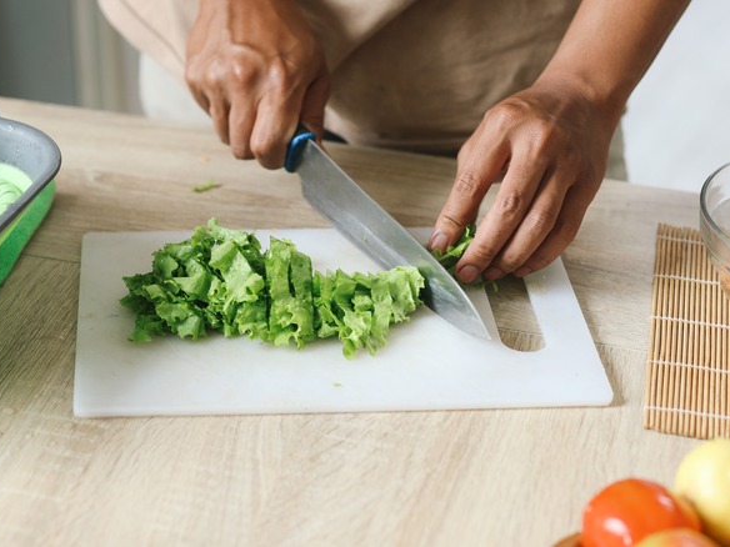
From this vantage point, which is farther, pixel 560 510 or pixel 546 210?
pixel 546 210

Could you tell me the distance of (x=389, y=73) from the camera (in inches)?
62.0

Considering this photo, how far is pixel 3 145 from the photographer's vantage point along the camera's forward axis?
1.16 metres

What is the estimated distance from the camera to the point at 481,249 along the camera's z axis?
1.20m

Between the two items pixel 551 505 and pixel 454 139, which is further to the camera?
pixel 454 139

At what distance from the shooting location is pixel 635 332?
3.94ft

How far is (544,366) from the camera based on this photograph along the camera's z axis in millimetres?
1115

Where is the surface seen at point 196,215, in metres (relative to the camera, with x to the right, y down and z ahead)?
(-0.24, -0.08, 1.39)

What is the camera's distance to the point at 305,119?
143cm

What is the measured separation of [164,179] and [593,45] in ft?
2.13

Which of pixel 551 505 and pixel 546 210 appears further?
pixel 546 210

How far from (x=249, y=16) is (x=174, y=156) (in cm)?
25

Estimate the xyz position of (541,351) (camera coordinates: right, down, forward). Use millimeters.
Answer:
(204, 90, 1138)

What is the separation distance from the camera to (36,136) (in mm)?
1121

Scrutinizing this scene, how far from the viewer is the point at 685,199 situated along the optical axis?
59.3 inches

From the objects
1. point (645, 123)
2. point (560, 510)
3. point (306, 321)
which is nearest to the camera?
point (560, 510)

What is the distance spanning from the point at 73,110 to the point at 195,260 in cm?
64

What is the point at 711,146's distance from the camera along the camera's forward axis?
3220 mm

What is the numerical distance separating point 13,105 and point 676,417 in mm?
1191

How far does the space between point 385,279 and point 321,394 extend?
18cm

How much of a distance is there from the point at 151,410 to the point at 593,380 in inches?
19.0

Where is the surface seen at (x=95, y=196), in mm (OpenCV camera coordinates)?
(-397, -113, 1424)

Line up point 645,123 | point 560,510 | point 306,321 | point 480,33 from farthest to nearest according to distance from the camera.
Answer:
point 645,123, point 480,33, point 306,321, point 560,510
